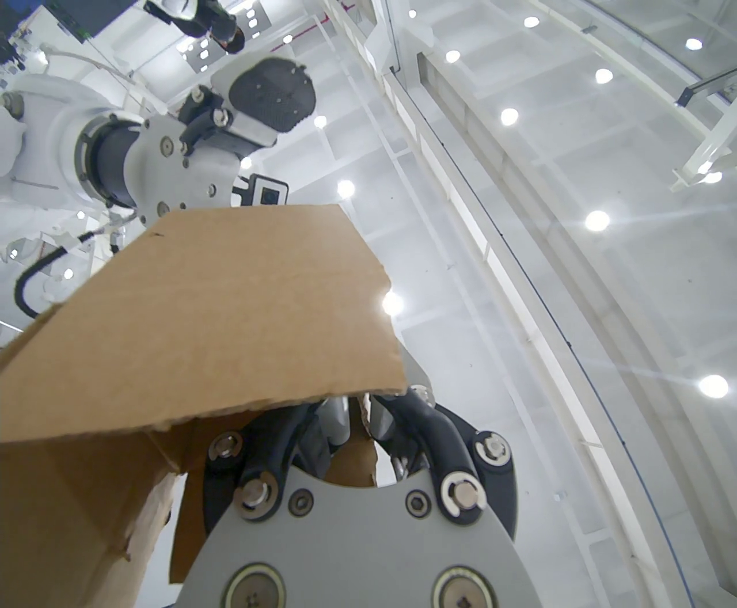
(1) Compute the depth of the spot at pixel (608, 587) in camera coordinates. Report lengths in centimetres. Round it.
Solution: 367 cm
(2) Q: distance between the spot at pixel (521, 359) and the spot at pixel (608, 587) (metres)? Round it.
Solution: 3.83 m
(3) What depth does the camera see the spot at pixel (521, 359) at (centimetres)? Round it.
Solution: 467 cm
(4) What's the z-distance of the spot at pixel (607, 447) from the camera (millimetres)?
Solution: 3492 mm
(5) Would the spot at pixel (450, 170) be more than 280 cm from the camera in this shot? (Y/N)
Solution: Y
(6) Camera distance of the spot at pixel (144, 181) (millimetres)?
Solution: 168 mm
